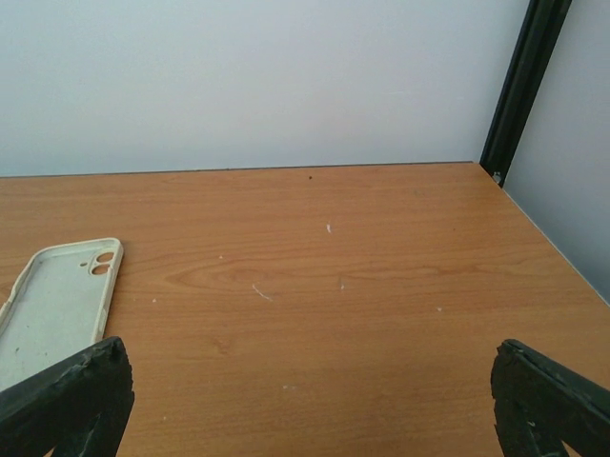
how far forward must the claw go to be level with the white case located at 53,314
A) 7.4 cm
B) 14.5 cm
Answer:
B
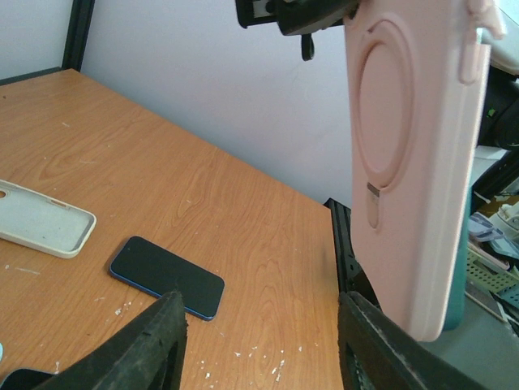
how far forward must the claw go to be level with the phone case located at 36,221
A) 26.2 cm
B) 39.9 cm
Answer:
A
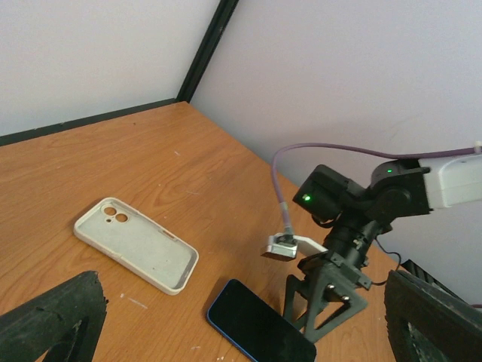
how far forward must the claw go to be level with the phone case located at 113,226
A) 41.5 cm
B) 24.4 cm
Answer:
B
